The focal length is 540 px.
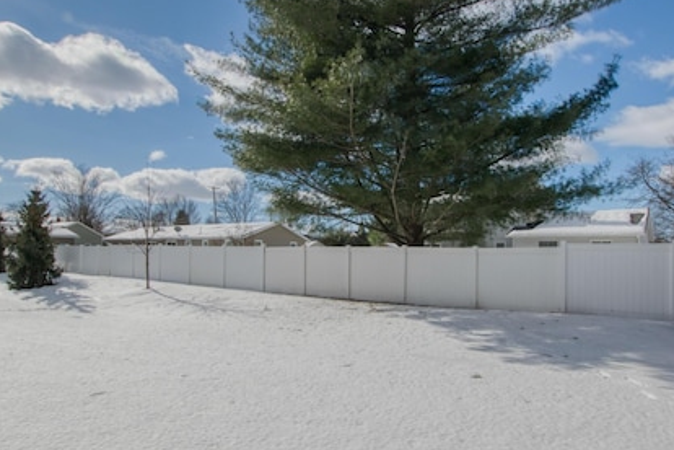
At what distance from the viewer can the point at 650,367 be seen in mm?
6213

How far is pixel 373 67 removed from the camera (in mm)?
10180

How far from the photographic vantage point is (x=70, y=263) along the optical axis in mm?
25740

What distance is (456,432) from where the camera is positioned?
405 cm

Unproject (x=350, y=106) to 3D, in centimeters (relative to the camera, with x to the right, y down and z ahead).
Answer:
(26, -224, 1011)

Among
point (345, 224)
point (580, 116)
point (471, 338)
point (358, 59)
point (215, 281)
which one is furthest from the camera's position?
point (215, 281)

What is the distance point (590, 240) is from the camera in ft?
70.8

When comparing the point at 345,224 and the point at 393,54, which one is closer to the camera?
the point at 393,54

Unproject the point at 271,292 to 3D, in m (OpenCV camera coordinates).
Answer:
(-1.87, 1.90, 15.42)

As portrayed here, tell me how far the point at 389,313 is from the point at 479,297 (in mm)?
2000

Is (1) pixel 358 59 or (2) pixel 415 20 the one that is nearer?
(1) pixel 358 59

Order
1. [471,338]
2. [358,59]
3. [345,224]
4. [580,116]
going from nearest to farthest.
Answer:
[471,338]
[358,59]
[580,116]
[345,224]

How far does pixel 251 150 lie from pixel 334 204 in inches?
101

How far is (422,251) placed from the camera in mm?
12057

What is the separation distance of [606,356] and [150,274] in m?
17.4

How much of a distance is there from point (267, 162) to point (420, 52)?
3.94 m

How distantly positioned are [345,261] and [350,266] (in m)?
0.20

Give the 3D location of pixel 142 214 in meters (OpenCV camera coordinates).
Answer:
(-8.60, -0.49, 23.82)

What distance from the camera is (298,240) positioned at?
3834 cm

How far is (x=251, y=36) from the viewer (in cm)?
1292

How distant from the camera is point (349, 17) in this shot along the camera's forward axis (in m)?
11.7

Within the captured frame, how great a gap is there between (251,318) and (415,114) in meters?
5.34
